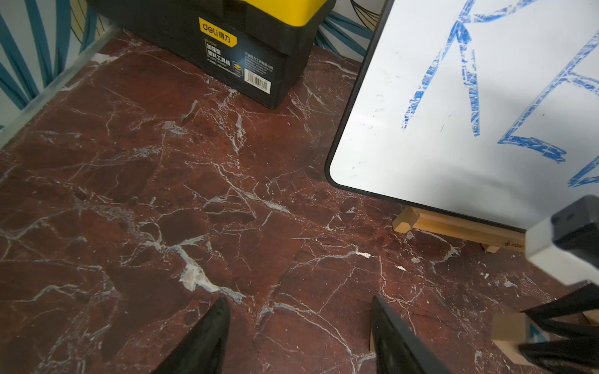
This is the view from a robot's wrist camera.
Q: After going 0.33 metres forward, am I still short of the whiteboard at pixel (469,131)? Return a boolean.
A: false
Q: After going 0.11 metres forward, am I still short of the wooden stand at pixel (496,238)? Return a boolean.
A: true
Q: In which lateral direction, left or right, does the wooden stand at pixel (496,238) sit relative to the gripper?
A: right
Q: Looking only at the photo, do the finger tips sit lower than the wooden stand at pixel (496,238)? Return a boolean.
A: true
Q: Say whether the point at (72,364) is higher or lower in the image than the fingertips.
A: lower
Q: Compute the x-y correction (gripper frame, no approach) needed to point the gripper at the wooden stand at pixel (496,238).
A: right 0.248 metres; down 0.086 metres
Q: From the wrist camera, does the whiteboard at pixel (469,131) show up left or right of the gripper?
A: right
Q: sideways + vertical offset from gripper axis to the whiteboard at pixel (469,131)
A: right 0.169 metres; up 0.039 metres
